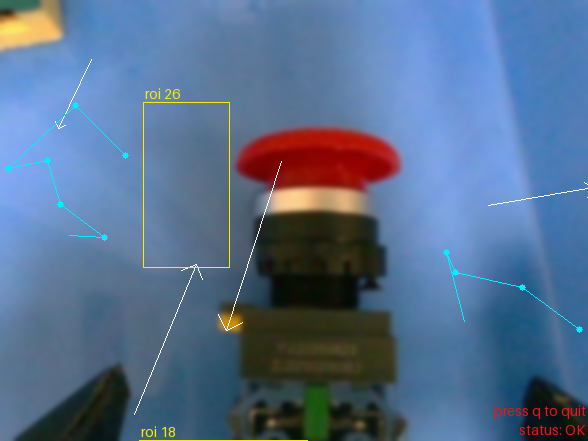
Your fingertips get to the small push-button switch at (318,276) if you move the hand 0.000 metres right, 0.017 metres up and 0.011 metres forward.
